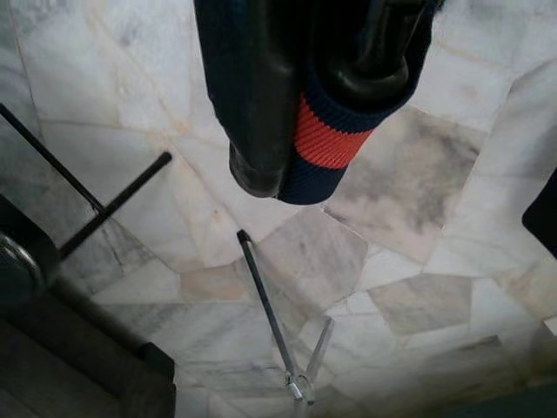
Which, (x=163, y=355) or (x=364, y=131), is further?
(x=163, y=355)

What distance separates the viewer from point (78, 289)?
949mm

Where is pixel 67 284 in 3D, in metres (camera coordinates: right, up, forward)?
(-0.570, -0.185, 0.937)

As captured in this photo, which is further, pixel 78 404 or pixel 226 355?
pixel 226 355

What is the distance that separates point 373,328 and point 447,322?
221 millimetres

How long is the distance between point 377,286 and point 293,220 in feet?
1.045

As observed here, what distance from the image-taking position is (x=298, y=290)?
0.953 meters

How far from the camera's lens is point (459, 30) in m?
0.607

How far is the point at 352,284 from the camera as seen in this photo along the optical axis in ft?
3.090

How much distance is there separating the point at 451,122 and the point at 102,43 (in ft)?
2.256

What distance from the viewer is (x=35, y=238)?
423 mm

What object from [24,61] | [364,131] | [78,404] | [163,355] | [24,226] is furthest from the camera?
[163,355]

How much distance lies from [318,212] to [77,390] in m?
0.691

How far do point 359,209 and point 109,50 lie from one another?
0.608m

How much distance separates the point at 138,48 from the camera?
2.093 ft

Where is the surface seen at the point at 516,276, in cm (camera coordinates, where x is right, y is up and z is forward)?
(64.8, -16.3, 93.0)

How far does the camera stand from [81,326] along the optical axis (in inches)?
34.80

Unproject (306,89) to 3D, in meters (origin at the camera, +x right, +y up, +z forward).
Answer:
(0.006, 0.024, 0.065)

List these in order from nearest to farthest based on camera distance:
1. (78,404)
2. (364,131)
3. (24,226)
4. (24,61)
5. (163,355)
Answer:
(364,131)
(24,226)
(24,61)
(78,404)
(163,355)

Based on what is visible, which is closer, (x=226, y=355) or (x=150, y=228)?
(x=150, y=228)

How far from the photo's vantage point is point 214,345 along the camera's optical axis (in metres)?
1.081

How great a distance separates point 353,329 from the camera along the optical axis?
3.425 ft

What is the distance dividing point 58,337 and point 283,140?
37.94 inches
